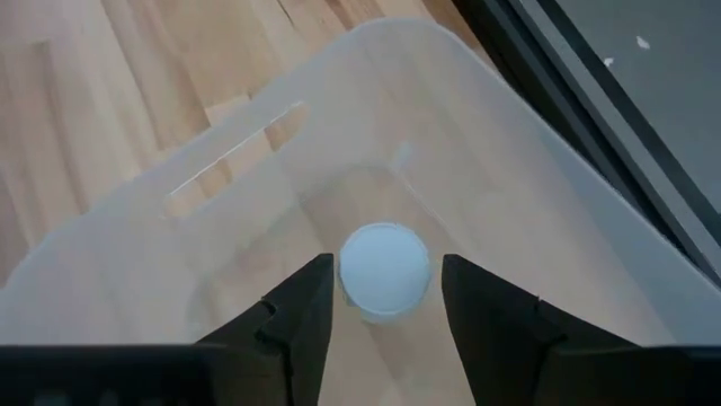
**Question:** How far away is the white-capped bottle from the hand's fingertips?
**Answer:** 6 mm

